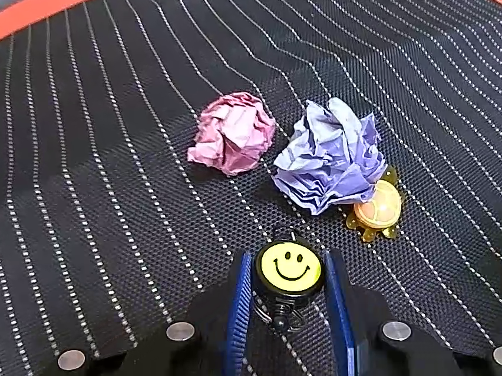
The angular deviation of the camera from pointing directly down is 30 degrees.
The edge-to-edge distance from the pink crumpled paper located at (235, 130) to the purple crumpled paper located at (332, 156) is 0.4 inches.
